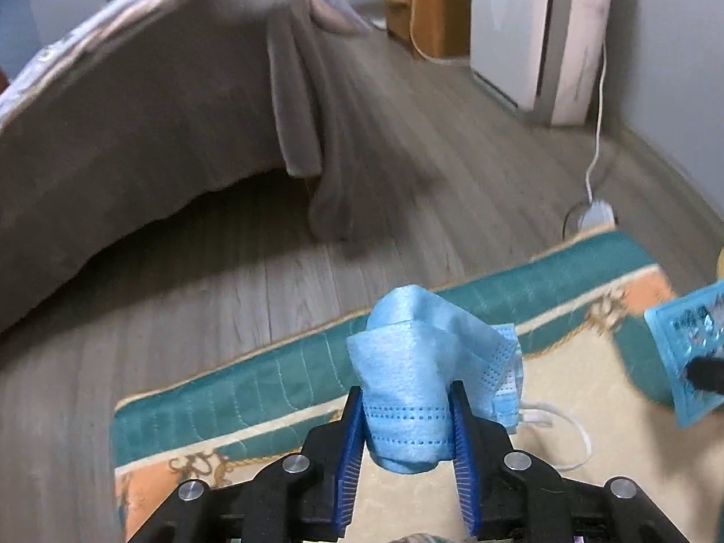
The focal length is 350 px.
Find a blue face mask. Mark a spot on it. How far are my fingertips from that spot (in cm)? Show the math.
Where the fingertips would meet: at (408, 401), depth: about 13.1 cm
Blue face mask: at (419, 342), depth: about 9.9 cm
Ahead = object depth - fingertip depth = 9.9 - 13.1 = -3.2 cm
Right of the fingertips: about 0.3 cm
Down from the fingertips: about -2.5 cm
Distance = sqrt(ahead^2 + right^2 + down^2) = sqrt((-3.2)^2 + 0.3^2 + (-2.5)^2) = 4.1 cm
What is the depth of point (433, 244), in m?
0.613
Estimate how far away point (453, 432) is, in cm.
9.7
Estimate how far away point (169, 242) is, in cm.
65.8
